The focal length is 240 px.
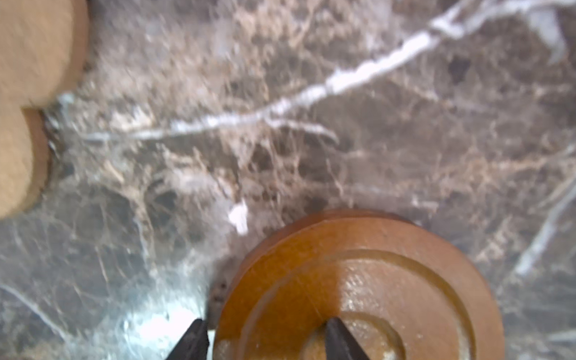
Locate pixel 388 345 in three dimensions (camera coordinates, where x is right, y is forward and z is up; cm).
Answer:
(3.8, 9.4, -5.9)

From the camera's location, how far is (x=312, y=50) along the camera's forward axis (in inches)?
3.35

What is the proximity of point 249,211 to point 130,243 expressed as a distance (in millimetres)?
49

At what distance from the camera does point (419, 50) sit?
89mm

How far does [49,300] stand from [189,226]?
68 mm

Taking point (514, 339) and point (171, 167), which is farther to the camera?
point (514, 339)

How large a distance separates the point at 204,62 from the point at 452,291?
0.114 metres

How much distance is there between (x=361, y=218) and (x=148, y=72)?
8.7 cm

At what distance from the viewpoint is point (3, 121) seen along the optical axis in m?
0.074

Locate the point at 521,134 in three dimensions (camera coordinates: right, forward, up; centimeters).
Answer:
(8.3, 9.7, 1.5)

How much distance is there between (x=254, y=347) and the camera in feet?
0.283

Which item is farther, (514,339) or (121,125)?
(514,339)

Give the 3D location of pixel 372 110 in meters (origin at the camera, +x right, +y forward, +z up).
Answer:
(0.029, 0.090, 0.022)

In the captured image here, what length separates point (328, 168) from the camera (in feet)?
0.298

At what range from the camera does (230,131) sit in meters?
0.086

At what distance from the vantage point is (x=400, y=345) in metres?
0.092

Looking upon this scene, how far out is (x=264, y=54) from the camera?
84 mm

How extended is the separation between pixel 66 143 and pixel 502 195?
163 millimetres

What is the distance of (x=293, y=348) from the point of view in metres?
0.088

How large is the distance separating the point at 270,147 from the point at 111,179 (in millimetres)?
61
